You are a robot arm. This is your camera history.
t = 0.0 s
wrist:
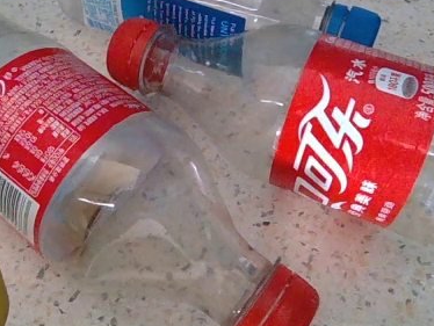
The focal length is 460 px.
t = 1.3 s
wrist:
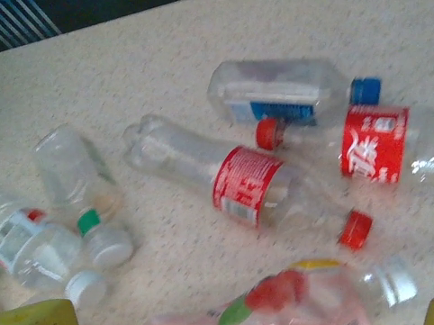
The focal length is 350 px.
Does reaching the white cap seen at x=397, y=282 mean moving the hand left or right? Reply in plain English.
Hmm, right.
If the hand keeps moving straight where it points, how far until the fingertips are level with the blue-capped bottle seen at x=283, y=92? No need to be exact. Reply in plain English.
10 in more.
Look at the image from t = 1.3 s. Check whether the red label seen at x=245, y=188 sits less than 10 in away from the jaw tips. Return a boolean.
true
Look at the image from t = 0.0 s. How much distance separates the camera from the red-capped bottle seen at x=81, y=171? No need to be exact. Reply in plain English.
It's 5 in away.
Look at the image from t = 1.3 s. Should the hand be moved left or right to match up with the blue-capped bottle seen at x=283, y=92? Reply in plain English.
I'd say right.
